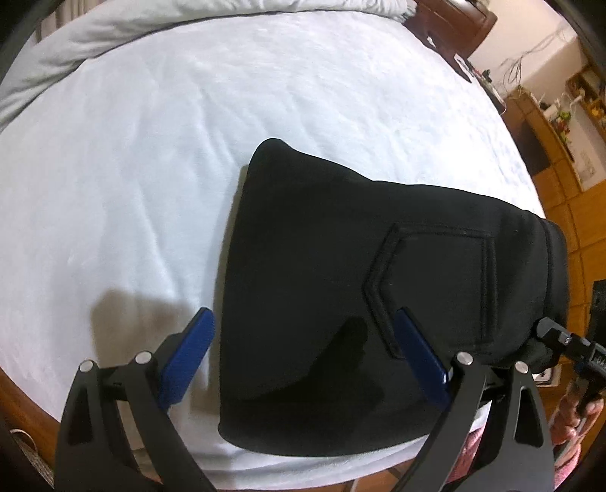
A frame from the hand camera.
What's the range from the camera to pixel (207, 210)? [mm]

181 mm.

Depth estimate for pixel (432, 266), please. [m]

0.12 m.

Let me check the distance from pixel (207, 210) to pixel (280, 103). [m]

0.17 m.

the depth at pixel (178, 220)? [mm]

170 mm.

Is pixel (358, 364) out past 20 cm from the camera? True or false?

False.

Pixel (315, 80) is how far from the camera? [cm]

29 cm.

